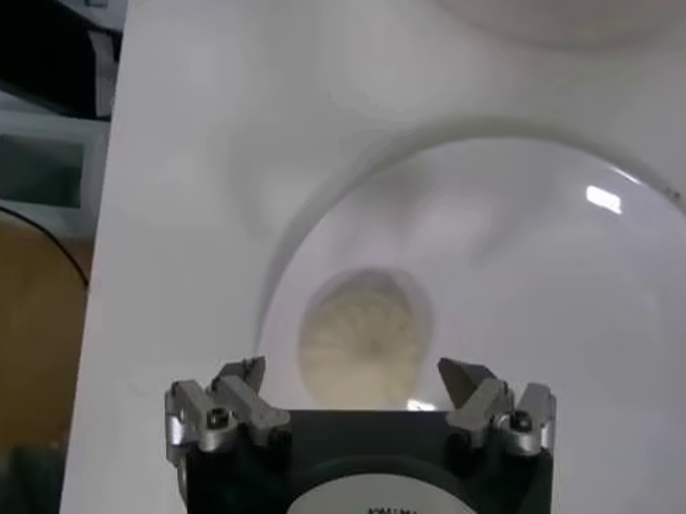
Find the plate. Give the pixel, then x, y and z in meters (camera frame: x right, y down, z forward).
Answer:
[563,295], at (0.148, 0.026, 0.313)

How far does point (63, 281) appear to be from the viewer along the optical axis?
1.059m

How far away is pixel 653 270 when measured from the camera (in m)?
0.307

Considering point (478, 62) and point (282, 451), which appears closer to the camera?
point (282, 451)

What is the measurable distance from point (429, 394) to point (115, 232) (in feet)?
0.811

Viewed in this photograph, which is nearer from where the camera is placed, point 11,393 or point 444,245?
point 444,245

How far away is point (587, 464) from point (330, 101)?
0.303 m

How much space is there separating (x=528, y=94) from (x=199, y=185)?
9.52 inches

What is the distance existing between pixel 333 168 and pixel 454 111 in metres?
0.095

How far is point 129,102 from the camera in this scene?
0.333 meters

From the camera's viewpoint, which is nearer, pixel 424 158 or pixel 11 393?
pixel 424 158

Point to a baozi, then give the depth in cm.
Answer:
(366, 335), 26.5 cm

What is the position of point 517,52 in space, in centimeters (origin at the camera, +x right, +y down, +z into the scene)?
(12.4, -14.5, 33.1)

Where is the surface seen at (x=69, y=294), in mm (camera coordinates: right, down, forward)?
(-640, 86, 1059)

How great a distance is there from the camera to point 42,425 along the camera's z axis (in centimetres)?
106.0

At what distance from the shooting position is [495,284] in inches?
12.38

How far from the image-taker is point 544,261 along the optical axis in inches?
12.36

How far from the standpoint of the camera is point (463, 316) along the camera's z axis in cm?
31.4

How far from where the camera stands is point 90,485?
1.028ft
